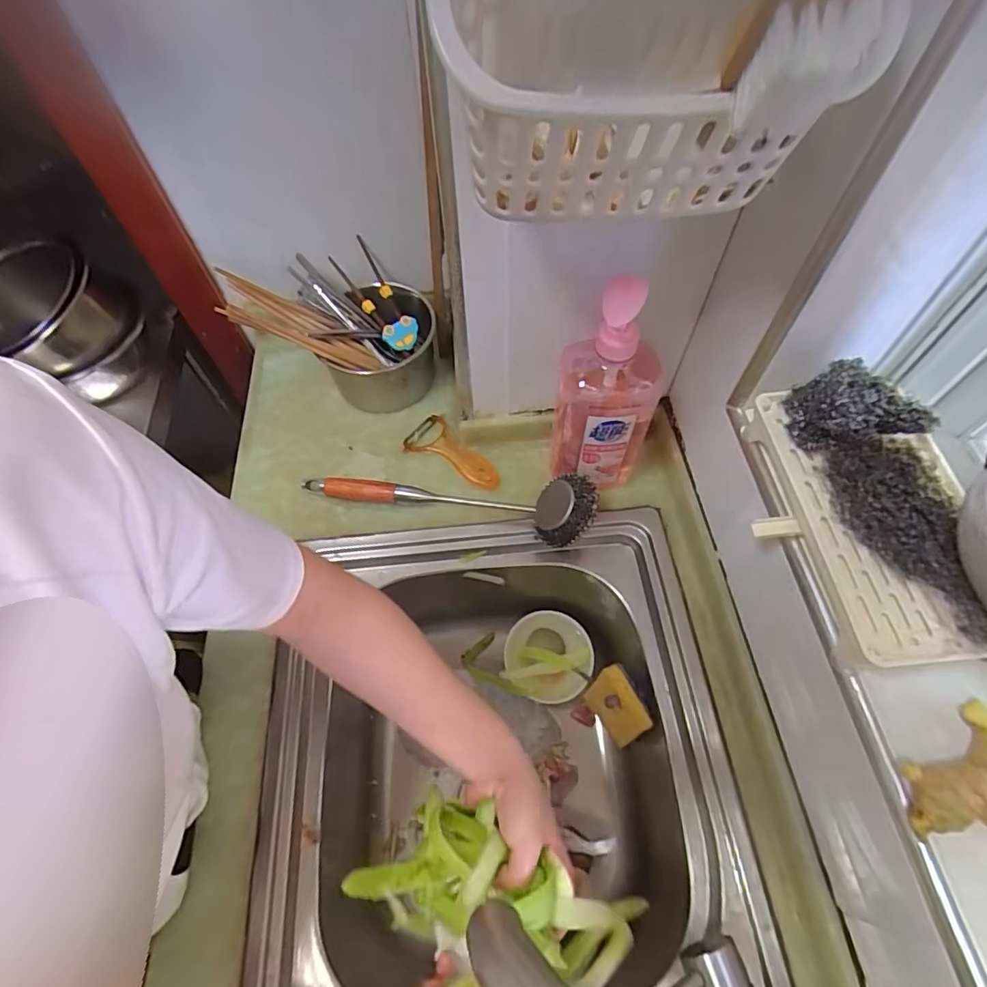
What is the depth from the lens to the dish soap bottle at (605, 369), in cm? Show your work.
Edges: (623, 276), (599, 488)
Physical size across the view ≈ 21.1 cm
Size in the image = √((623 - 599)² + (488 - 276)²) = 213 px
Focal length ≈ 530 px
Depth = focal length · physical size / size in the image = 530 · 21.1 / 213 = 52.5 cm
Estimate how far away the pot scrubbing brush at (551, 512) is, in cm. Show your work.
Edges: (302, 487), (594, 483)
Physical size across the view ≈ 32.9 cm
Size in the image = √((594 - 302)² + (487 - 483)²) = 292 px
Depth = focal length · physical size / size in the image = 530 · 32.9 / 292 = 59.7 cm
